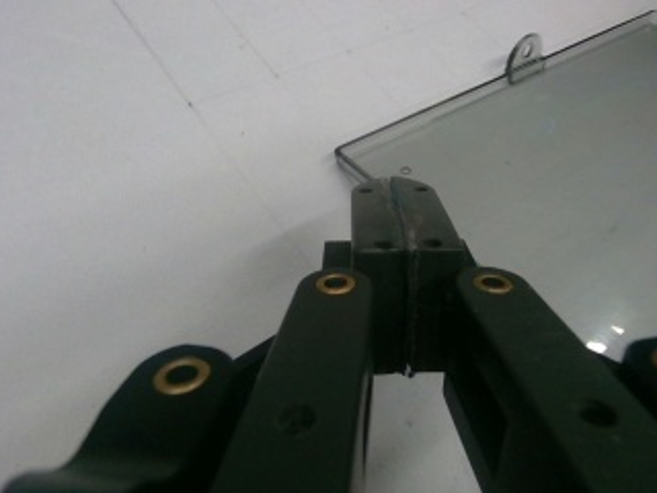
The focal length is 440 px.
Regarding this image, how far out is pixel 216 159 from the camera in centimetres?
13.3

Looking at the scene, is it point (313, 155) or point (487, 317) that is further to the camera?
point (313, 155)

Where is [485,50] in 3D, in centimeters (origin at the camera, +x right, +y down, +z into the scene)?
(6.3, -7.9, 17.4)

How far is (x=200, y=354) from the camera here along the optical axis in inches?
2.60

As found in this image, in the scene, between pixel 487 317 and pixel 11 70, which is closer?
pixel 487 317

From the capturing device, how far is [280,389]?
0.183 ft

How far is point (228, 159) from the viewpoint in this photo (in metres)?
0.133

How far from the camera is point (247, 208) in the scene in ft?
0.413

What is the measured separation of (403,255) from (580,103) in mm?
133

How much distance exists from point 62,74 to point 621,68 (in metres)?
0.212

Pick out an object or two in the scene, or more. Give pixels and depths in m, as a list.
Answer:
- lid (596, 163): 0.152 m

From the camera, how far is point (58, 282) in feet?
0.362

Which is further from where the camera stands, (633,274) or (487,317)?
(633,274)

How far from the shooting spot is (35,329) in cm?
10.5

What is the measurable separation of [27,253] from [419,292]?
0.095 metres

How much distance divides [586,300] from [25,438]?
0.466 ft

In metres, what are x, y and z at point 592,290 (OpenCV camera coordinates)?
(0.079, 0.013, 0.126)

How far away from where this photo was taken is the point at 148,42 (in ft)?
0.498
